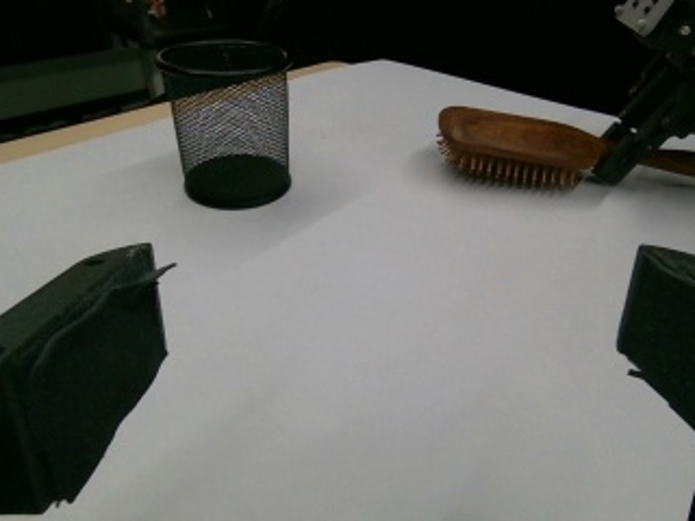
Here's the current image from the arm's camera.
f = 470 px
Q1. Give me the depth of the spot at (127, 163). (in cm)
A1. Close to 40 cm.

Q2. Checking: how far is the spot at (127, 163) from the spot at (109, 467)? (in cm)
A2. 28 cm or so.

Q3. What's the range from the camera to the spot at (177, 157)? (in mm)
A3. It's about 416 mm away.

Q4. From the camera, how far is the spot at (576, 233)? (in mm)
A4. It's about 343 mm away.

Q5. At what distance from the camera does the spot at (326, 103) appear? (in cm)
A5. It's 55 cm away.

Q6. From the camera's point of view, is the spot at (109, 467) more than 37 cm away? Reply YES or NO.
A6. NO

